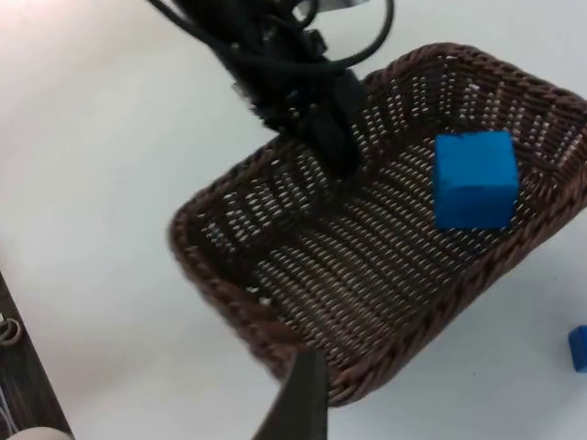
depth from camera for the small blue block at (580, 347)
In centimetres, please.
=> 43.1
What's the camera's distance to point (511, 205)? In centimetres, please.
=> 43.5
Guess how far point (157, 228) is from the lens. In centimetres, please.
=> 52.0
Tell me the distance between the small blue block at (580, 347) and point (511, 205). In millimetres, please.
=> 120
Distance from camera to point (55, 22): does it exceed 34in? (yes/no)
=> no
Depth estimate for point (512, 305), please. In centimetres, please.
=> 47.0
